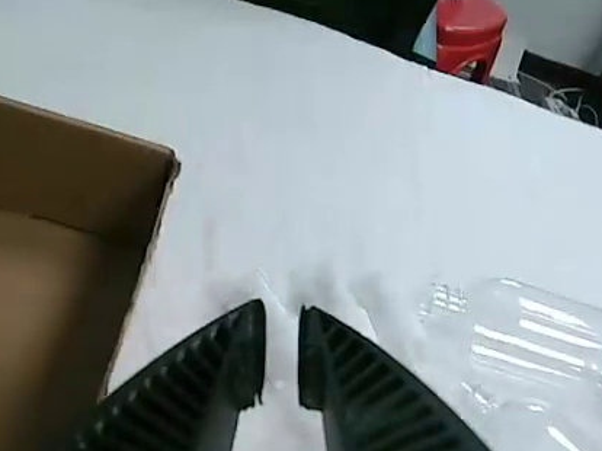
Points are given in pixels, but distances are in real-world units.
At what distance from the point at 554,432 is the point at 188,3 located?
342 mm

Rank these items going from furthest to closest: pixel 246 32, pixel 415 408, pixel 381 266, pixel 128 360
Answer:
pixel 246 32 > pixel 381 266 > pixel 128 360 > pixel 415 408

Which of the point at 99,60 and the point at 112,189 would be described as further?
the point at 99,60

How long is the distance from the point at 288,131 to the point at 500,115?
0.162 metres

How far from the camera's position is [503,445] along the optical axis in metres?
0.250

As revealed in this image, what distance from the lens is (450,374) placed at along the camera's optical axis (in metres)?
0.267

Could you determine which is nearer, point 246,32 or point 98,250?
point 98,250

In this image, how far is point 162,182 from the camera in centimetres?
23.3

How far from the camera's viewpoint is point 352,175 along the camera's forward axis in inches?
13.81

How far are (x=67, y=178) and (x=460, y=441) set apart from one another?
0.185 meters

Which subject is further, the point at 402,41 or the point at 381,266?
the point at 402,41

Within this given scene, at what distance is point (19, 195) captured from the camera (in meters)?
0.250

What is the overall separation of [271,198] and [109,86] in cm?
11.4

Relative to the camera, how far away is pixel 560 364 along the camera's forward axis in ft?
0.949

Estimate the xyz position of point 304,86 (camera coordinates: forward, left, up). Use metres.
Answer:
(0.408, -0.002, 0.085)

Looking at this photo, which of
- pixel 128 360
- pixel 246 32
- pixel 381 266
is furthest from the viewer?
pixel 246 32

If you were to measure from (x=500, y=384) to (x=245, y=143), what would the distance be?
0.173 meters

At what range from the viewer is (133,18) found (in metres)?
0.413

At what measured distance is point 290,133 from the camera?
14.39 inches

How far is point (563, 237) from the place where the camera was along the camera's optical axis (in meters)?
0.359

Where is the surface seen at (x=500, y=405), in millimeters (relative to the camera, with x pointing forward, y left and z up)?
(264, -80, -72)

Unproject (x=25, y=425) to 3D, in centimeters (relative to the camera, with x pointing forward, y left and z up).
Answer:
(20.4, 8.6, -6.3)

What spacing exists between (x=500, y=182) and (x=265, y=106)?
143mm
